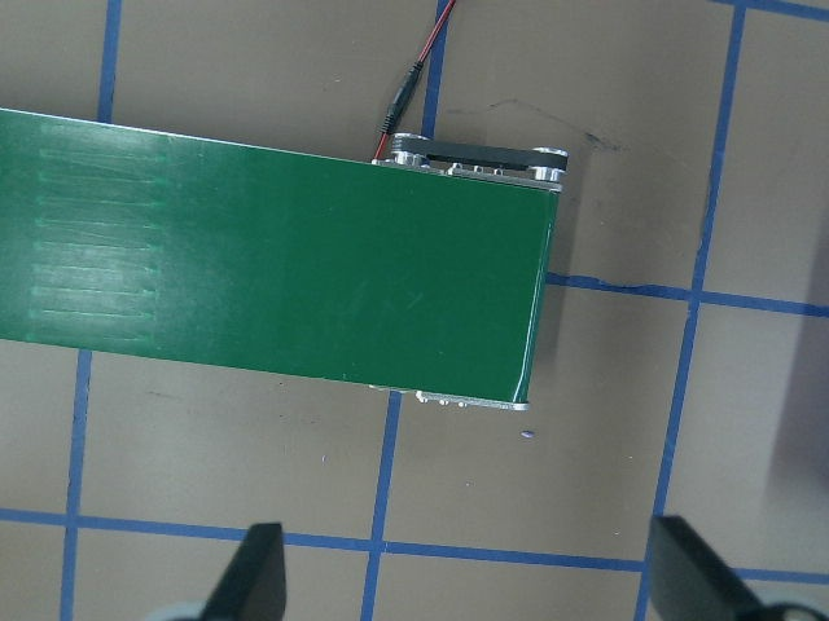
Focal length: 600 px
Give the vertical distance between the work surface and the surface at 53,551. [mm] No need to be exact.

~0 millimeters

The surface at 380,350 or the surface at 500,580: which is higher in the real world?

the surface at 380,350

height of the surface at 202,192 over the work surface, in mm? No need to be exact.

~68 millimeters

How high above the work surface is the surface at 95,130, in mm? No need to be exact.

~68 millimeters

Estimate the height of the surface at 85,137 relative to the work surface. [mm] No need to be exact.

~68 millimeters

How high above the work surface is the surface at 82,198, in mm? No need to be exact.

~67 millimeters

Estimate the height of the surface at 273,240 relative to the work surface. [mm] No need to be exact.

~68 millimeters

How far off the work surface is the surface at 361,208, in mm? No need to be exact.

~69 millimeters

